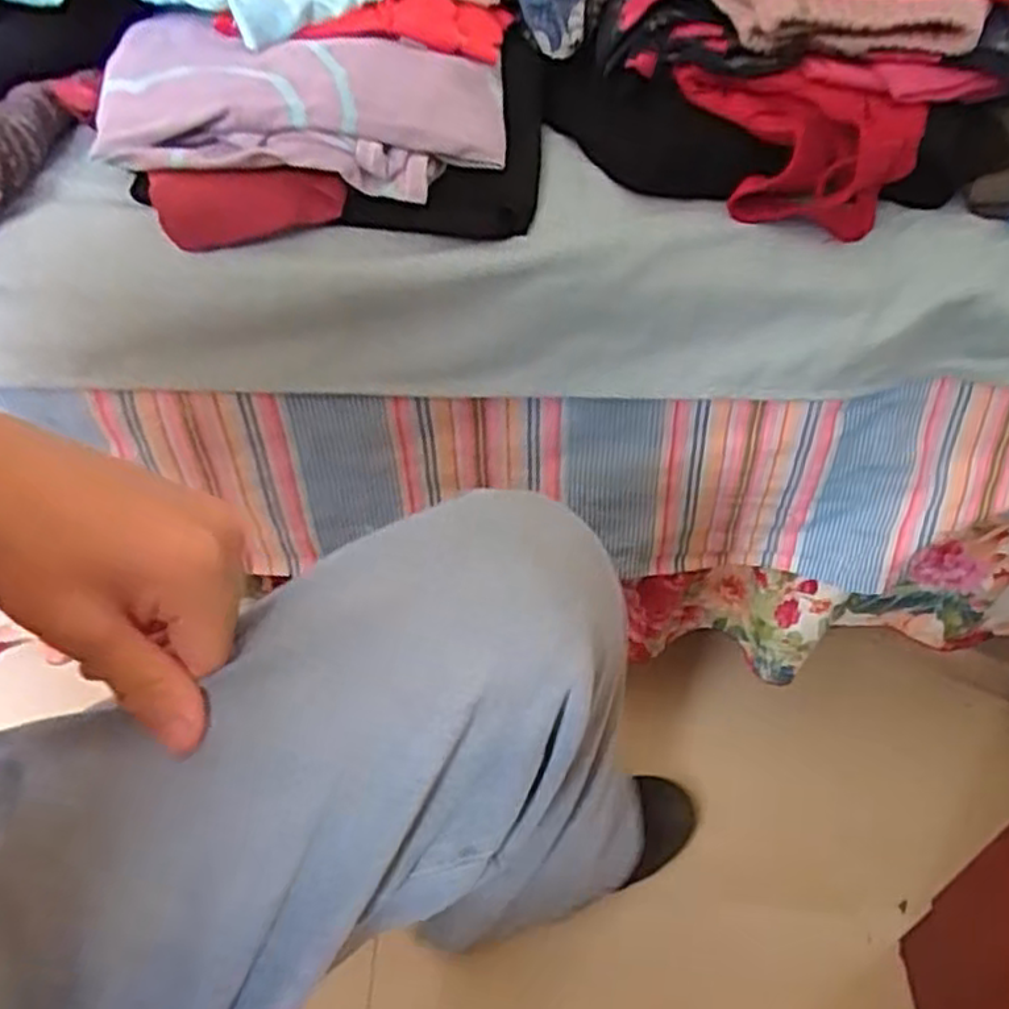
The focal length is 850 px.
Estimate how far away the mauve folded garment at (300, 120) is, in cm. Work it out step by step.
Opposite edges: (101, 86), (506, 130)
Physical size ≈ 23.2 cm
Size in pixels = √((506 - 101)² + (130 - 86)²) = 407 px
Depth = focal length · physical size / size in pixels = 850 · 23.2 / 407 = 48.5 cm
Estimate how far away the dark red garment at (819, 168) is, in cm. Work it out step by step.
Opposite edges: (674, 78), (926, 125)
Physical size ≈ 15.5 cm
Size in pixels = √((926 - 674)² + (125 - 78)²) = 256 px
Depth = focal length · physical size / size in pixels = 850 · 15.5 / 256 = 51.5 cm
